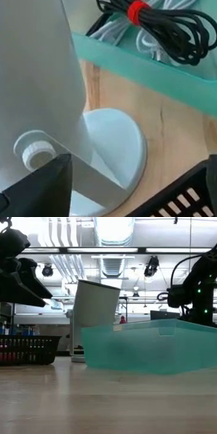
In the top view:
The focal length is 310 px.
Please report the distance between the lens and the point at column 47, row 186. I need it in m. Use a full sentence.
The point at column 47, row 186 has a depth from the camera of 0.078 metres.
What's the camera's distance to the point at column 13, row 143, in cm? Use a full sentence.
The point at column 13, row 143 sits 15.7 centimetres from the camera.
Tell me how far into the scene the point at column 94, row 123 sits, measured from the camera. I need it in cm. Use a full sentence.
The z-distance from the camera to the point at column 94, row 123 is 29.7 centimetres.
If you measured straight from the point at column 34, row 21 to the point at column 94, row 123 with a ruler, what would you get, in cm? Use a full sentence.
The point at column 34, row 21 and the point at column 94, row 123 sit about 16.9 centimetres from each other.
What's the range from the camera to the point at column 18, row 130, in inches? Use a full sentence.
The z-distance from the camera to the point at column 18, row 130 is 6.1 inches.
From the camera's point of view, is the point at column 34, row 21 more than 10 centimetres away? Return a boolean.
true
